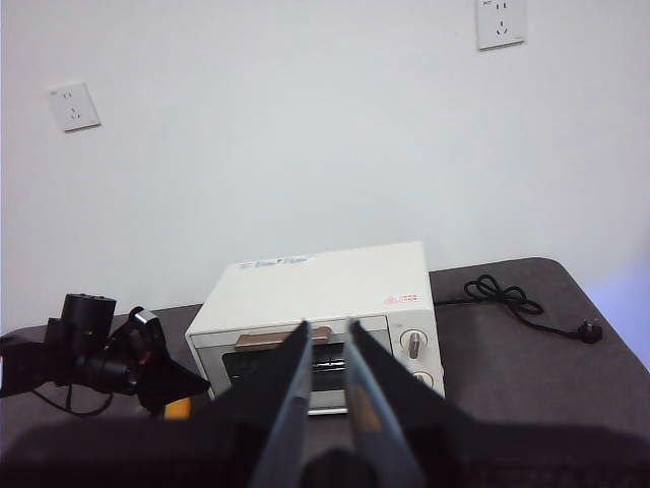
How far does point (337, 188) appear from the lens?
1.012m

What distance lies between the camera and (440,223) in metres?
1.035

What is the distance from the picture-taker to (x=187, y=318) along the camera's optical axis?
1088 mm

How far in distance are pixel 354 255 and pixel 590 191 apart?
57.4 cm

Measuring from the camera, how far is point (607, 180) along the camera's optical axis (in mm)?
978

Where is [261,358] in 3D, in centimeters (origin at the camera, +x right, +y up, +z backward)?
(-10.6, -17.2, -67.9)

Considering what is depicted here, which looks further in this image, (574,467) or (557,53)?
(557,53)

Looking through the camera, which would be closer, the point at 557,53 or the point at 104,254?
the point at 557,53

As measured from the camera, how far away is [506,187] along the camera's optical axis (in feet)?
3.263

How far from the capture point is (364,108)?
93.8cm

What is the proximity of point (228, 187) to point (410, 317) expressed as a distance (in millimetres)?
574

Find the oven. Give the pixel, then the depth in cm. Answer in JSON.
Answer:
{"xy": [325, 296], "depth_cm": 68.2}

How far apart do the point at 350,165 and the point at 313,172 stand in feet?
0.274

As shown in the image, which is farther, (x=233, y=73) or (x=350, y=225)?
(x=350, y=225)

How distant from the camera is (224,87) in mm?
932

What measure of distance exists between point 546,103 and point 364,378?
3.189 feet

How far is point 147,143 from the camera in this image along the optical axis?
98.7cm

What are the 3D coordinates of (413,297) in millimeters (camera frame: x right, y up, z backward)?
(112, -76, -635)
